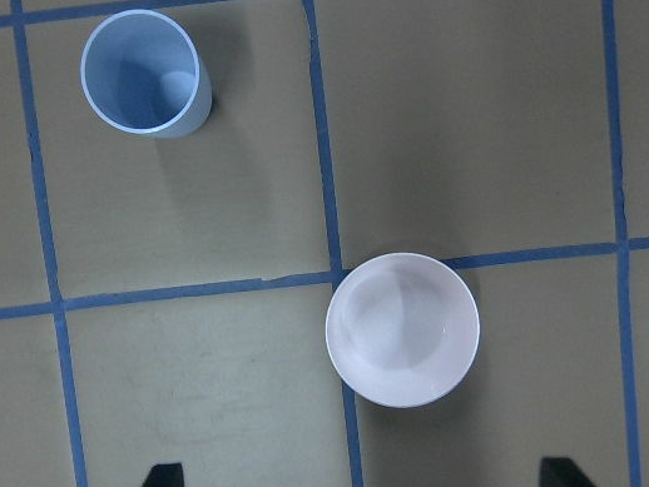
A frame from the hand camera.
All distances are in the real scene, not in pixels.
Operator: The point at <399, 274> and the point at <209, 173>: distance? No need to be exact.
Robot: about 18 cm
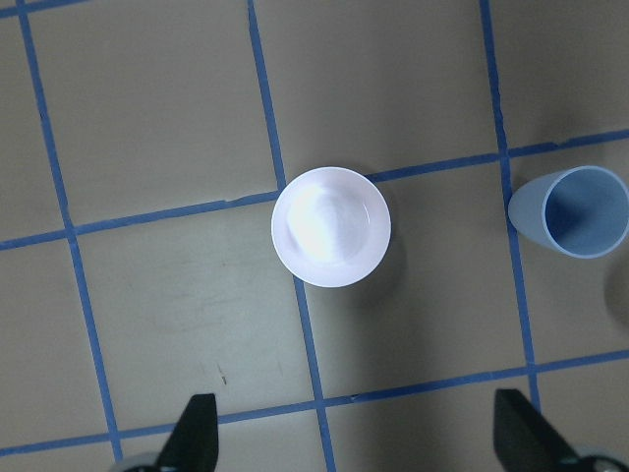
Operator: The point at <443, 243> and the point at <380, 194>: distance? No need to be exact.
Robot: about 9 cm
